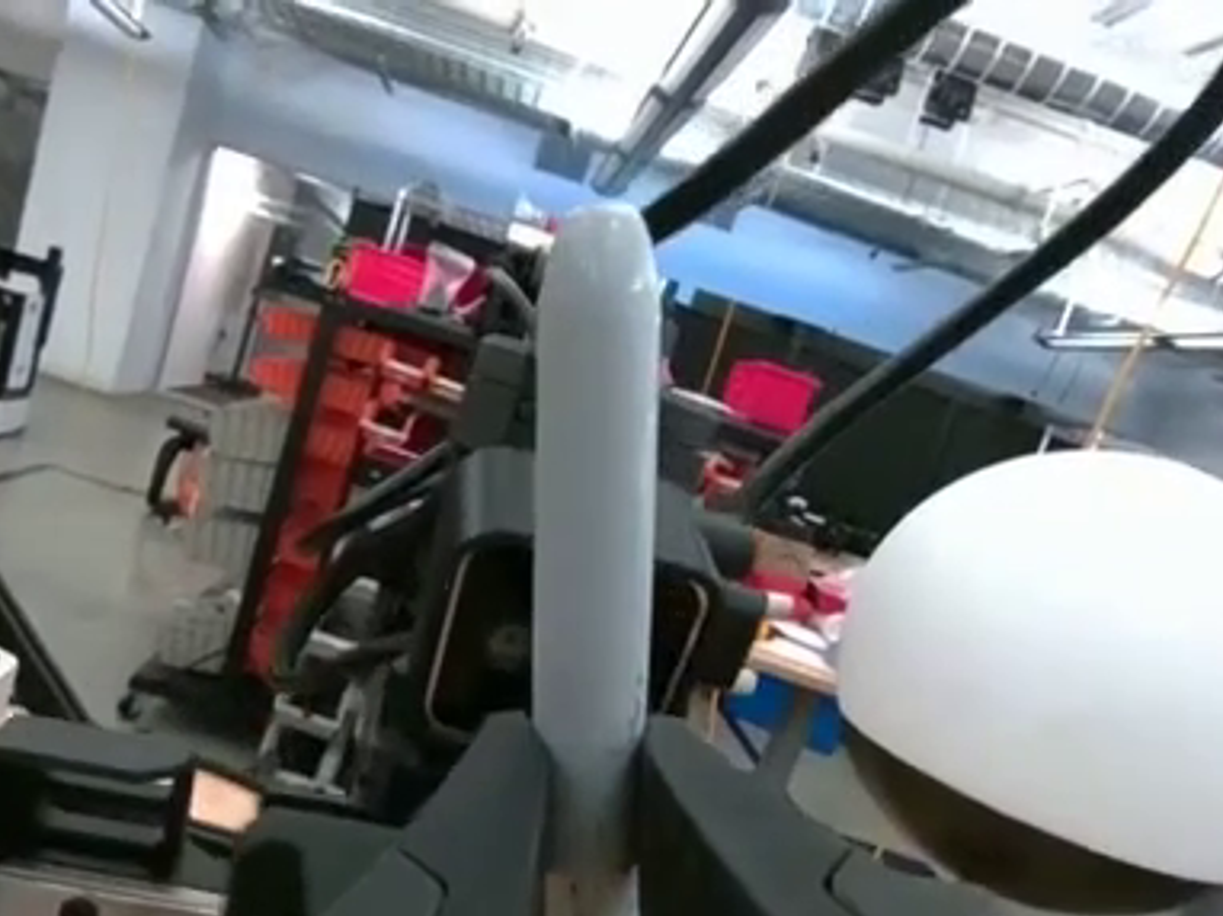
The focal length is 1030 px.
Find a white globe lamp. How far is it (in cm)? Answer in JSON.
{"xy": [1102, 654], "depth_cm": 38.3}
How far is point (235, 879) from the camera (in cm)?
15.7
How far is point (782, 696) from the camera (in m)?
2.738
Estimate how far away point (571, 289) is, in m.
0.088
